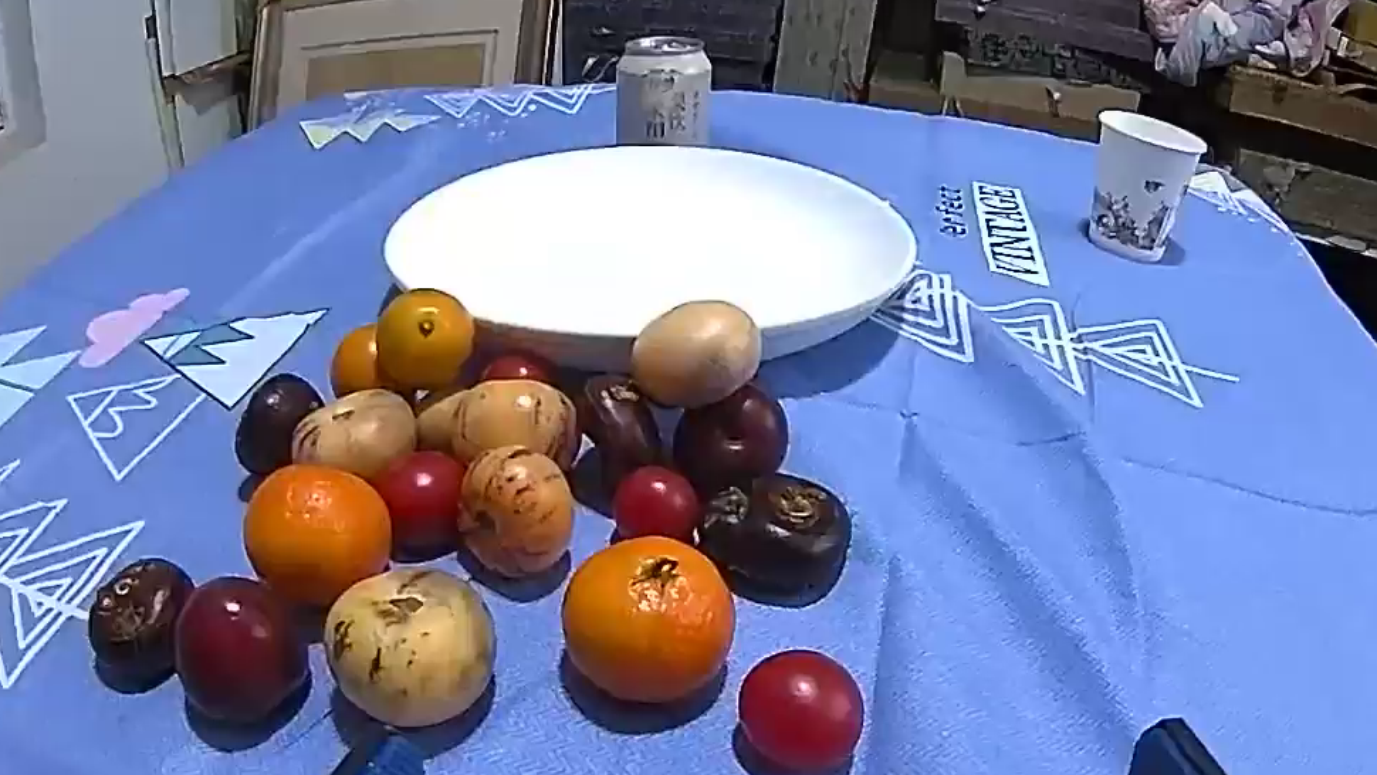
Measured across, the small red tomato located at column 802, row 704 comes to 3.0 cm.
